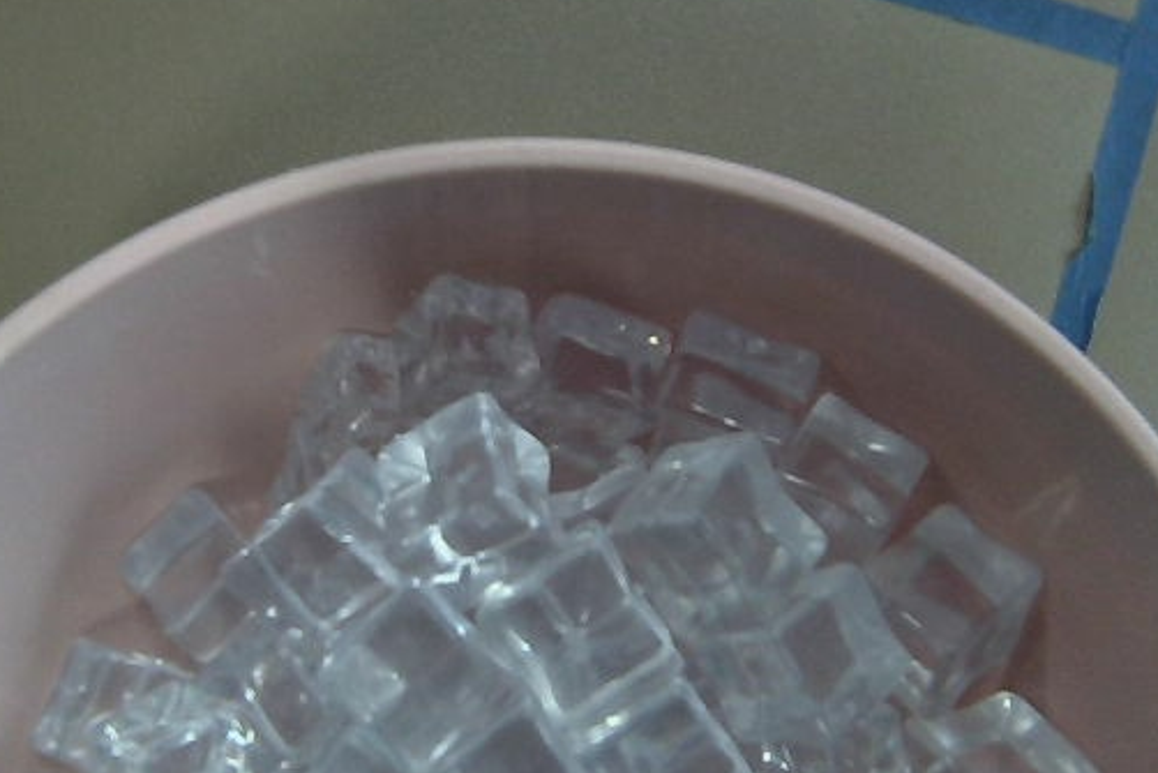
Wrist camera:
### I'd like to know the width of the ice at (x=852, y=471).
2.1 cm

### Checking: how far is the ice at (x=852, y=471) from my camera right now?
17.1 cm

